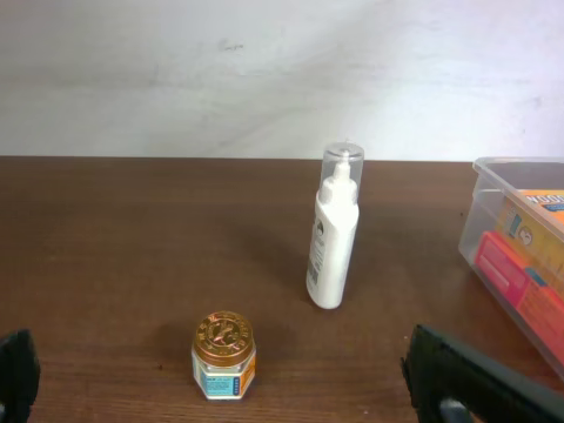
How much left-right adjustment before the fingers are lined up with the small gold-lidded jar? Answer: 0.3 cm left
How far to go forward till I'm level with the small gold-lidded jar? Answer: roughly 11.4 cm
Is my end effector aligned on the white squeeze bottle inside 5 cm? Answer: no
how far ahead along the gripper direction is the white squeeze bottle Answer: roughly 19.5 cm
